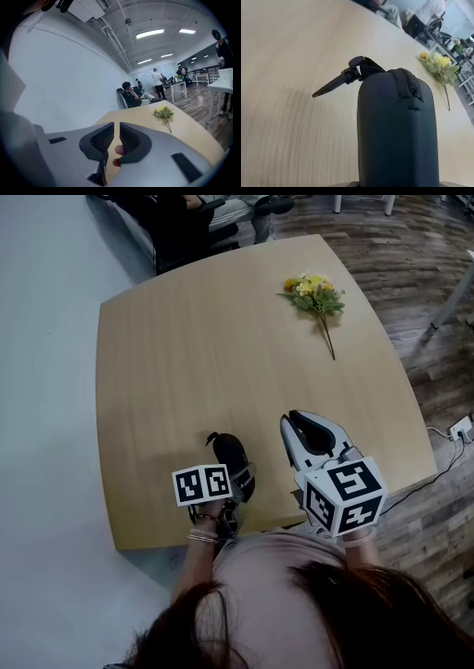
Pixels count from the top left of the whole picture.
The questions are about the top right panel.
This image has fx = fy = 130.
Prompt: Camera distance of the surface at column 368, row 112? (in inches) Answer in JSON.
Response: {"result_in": 3.4}

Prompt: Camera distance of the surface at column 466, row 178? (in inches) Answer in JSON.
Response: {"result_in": 7.3}

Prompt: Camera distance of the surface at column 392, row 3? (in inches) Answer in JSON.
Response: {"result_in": 163.4}

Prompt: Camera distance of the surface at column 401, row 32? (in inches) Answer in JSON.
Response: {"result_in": 27.5}

